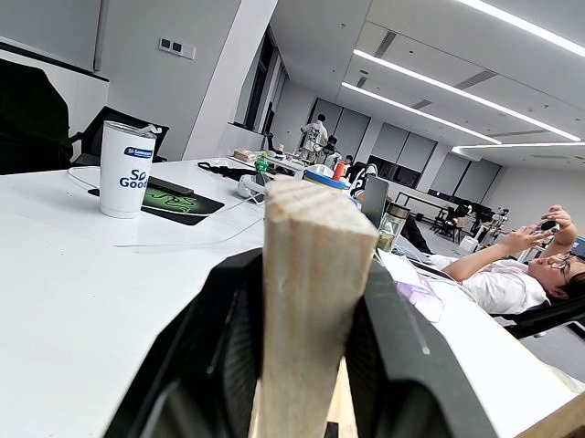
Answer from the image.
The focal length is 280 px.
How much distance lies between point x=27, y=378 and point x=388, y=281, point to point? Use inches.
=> Roughly 11.8 in.
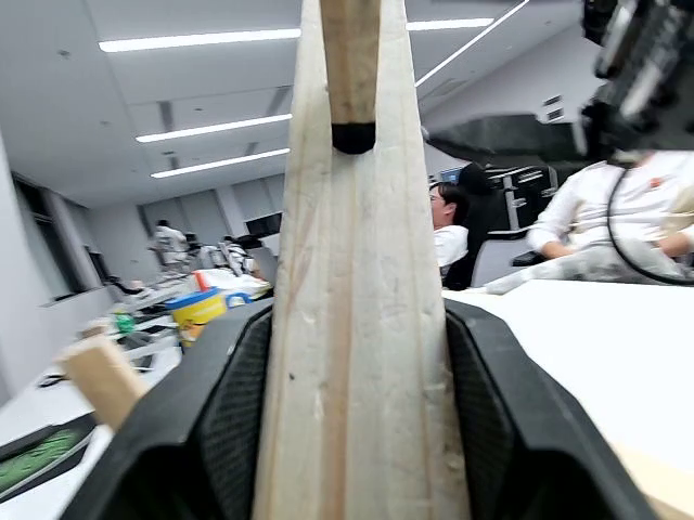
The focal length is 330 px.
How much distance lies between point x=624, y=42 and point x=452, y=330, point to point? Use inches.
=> Roughly 5.6 in.
